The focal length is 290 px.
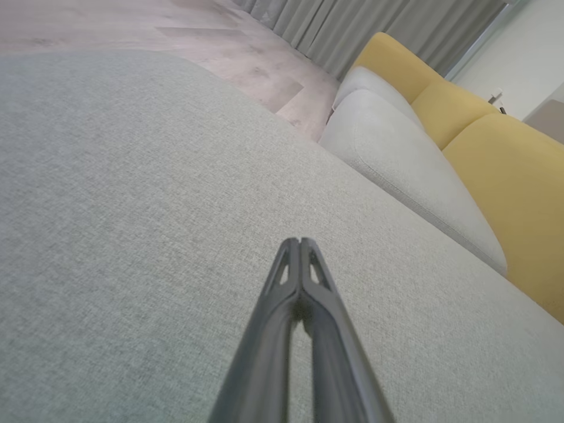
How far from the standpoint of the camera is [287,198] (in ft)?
0.87

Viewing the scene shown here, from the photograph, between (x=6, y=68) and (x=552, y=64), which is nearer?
(x=6, y=68)

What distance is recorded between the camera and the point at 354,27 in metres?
3.11

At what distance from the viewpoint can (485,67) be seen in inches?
93.90

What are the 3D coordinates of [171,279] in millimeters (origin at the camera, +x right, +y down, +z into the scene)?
(-61, 38, 161)

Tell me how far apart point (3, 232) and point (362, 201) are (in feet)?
1.03

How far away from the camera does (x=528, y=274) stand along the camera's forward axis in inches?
27.85

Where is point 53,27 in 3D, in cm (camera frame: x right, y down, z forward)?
(-76.7, -61.9, 98.5)

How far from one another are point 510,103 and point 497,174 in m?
1.11

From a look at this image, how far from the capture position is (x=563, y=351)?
0.37 metres

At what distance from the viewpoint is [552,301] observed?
641mm

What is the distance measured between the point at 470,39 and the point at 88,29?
3.46 metres

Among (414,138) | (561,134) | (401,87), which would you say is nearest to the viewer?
(414,138)

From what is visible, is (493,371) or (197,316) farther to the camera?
(493,371)

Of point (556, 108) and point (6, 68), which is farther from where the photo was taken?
point (556, 108)

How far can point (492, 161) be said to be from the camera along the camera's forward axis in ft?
3.64

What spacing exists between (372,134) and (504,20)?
3.07 meters

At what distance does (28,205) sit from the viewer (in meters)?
0.15

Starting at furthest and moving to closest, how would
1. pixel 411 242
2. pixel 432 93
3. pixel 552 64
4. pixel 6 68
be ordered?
pixel 432 93 → pixel 552 64 → pixel 411 242 → pixel 6 68

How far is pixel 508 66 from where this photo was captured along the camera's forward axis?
2052mm

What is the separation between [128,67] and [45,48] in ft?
2.85

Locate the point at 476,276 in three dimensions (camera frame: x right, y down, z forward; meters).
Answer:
(0.270, 0.090, 0.375)

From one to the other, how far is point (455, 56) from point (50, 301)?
153.86 inches
